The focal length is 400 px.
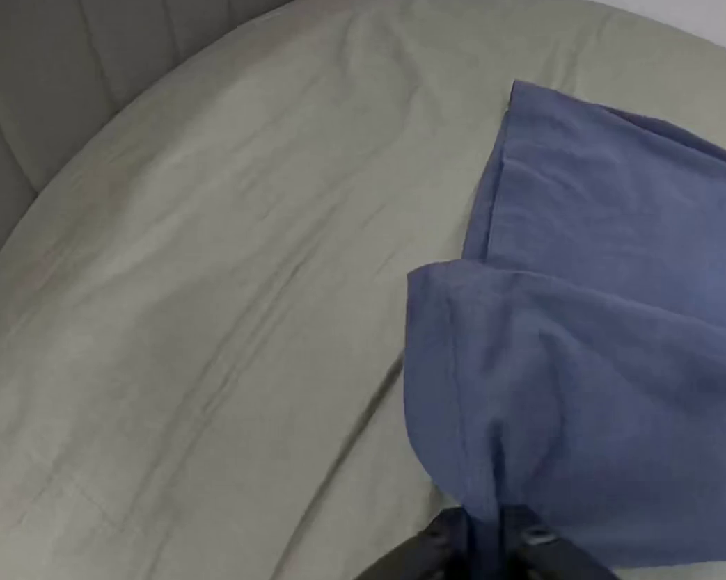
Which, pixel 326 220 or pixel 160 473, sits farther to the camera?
pixel 326 220

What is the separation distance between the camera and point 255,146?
323 millimetres

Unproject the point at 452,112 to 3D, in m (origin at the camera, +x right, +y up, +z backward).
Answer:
(0.067, 0.154, -0.315)

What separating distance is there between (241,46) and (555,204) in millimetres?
549

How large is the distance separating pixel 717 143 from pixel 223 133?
486 millimetres

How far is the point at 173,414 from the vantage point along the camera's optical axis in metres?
0.189

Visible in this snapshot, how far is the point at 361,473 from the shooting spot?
0.511ft

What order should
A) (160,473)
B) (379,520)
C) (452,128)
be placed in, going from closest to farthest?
(379,520) → (160,473) → (452,128)

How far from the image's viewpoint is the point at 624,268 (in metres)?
0.187

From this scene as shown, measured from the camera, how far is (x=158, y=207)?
0.298 m

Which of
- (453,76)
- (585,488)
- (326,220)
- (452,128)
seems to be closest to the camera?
(585,488)

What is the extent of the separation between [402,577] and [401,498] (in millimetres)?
85

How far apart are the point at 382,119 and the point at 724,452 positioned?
32.9 cm

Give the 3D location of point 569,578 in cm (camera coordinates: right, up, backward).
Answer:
(3.6, -5.5, -5.4)

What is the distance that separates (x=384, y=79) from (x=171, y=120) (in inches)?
9.29

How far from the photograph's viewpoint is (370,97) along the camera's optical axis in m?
0.347

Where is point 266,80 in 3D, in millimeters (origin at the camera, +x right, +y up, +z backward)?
(-122, 236, -416)

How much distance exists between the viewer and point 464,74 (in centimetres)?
36.5

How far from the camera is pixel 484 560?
7.8 cm

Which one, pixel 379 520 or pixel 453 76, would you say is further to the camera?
pixel 453 76

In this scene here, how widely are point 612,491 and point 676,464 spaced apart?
32mm

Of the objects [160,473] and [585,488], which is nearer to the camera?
[585,488]

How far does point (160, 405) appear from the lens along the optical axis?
19.4cm
